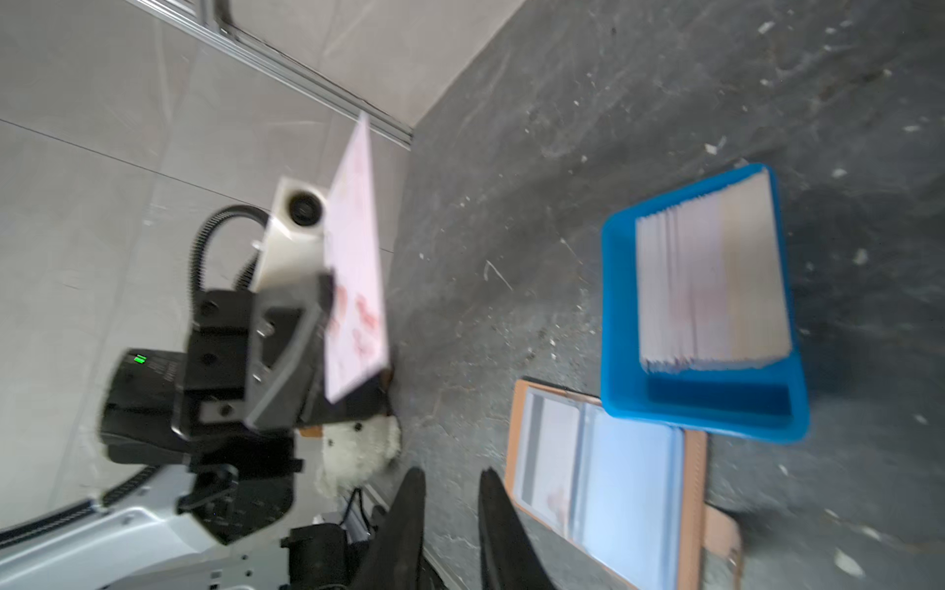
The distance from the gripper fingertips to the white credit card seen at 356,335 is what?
Roughly 5.2 cm

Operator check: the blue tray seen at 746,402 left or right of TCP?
Right

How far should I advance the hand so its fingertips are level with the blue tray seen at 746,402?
Roughly 8.3 cm

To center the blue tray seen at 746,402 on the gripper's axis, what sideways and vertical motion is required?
Right: 16.6 cm, then down: 4.8 cm

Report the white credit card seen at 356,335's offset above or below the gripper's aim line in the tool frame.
Up: 2.9 cm

